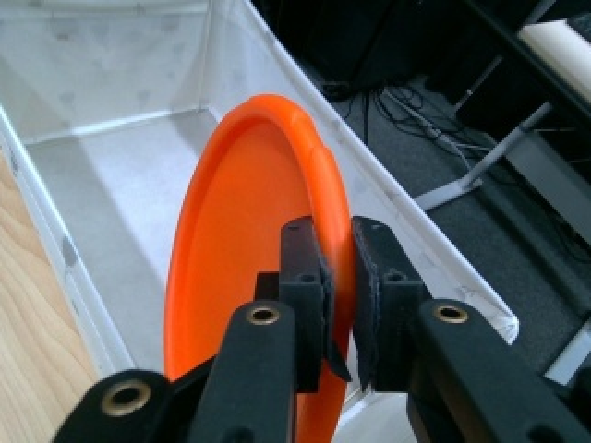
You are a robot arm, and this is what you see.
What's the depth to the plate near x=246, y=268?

That's 8.1 inches.

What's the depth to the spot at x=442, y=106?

That's 81.4 inches.

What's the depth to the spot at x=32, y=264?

That's 16.1 inches.

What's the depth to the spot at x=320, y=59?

That's 69.0 inches.

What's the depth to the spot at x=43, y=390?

That's 14.1 inches.

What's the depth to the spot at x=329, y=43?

That's 66.0 inches.

